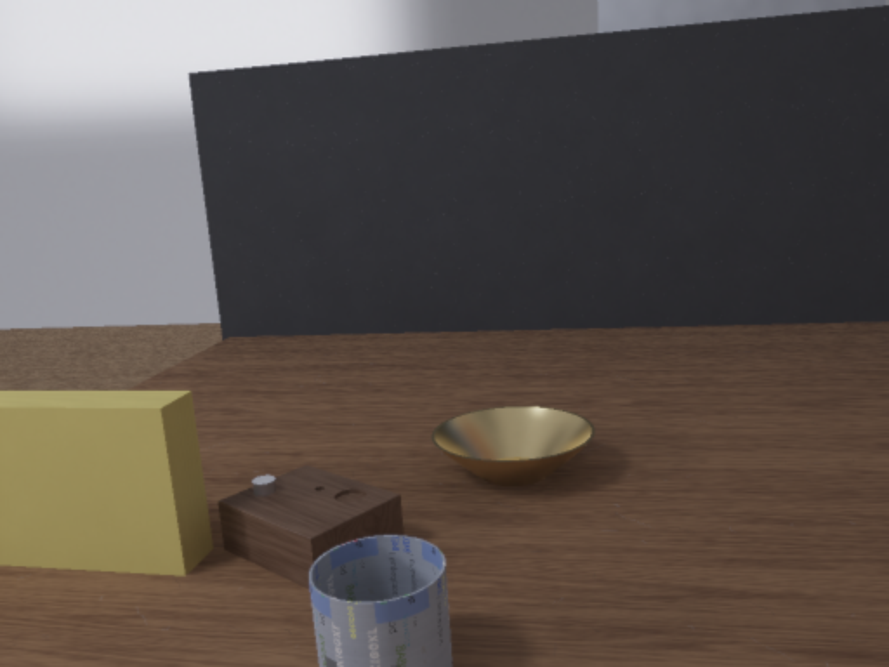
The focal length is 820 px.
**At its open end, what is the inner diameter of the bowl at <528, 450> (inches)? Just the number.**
4.9

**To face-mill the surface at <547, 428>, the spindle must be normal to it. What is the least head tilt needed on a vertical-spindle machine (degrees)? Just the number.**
43

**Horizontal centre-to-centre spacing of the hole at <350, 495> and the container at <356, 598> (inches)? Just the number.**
5.7

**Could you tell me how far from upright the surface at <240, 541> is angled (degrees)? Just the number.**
0

